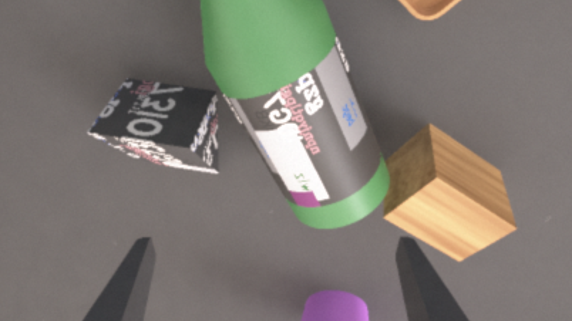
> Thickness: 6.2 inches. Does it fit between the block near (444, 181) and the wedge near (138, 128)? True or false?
false
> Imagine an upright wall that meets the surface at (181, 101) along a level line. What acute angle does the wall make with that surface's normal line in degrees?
90
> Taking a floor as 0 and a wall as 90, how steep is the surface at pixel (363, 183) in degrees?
45
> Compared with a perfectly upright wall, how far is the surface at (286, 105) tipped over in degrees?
79
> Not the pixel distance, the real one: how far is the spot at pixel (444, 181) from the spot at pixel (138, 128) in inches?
5.3
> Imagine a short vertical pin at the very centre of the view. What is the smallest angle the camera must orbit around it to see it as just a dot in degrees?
41
